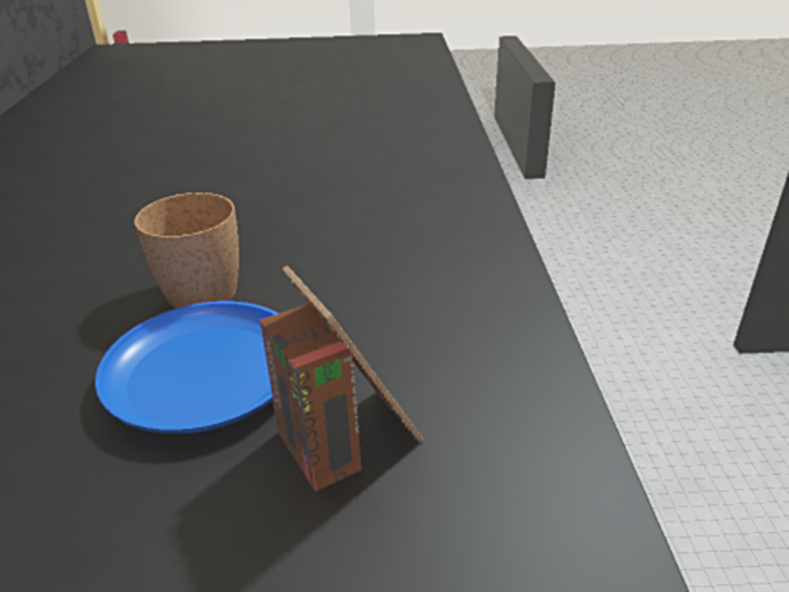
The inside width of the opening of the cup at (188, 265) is 8.7 centimeters.
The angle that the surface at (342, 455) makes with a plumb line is 0°.
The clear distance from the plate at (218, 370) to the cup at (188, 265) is 1.2 centimeters.
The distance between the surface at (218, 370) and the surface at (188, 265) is 10.6 centimeters.
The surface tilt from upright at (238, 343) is 90°.
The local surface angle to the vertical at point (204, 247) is 2°.
